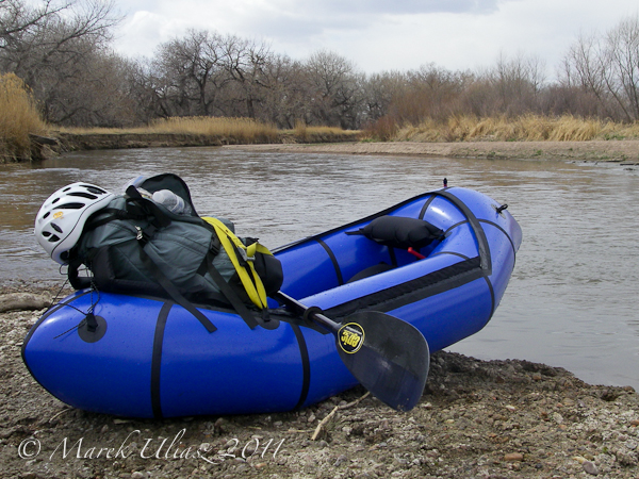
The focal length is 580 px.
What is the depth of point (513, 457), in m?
1.838
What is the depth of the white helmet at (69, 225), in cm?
216.4
